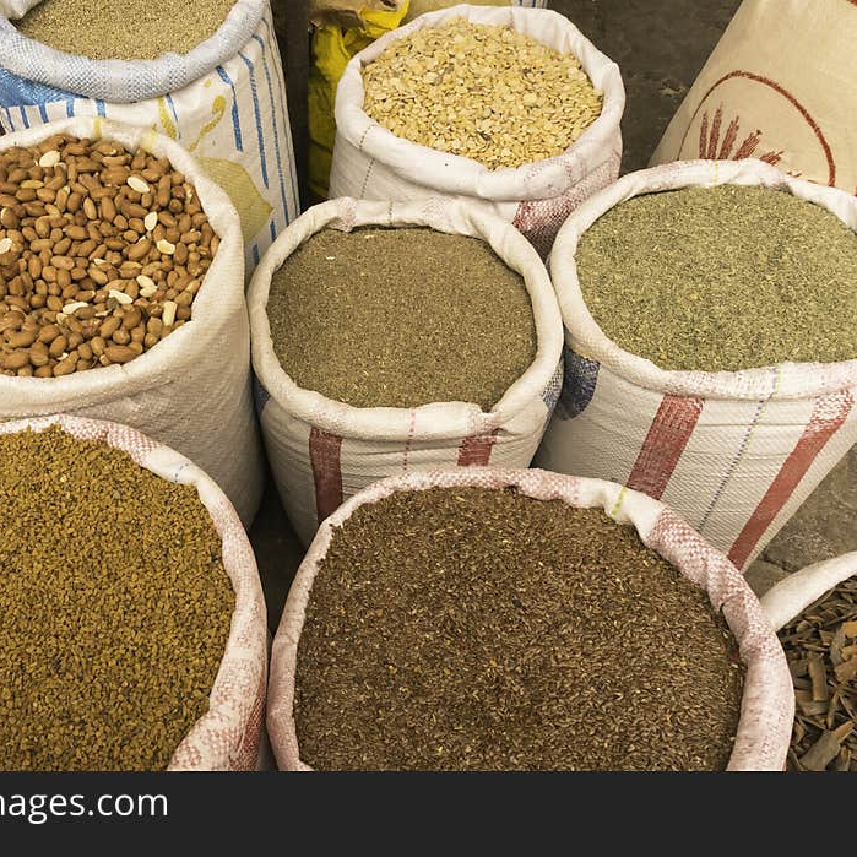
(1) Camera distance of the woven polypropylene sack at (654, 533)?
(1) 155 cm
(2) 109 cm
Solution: (2) 109 cm
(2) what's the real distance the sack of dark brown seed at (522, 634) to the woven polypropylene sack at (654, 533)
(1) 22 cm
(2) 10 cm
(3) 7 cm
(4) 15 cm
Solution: (4) 15 cm
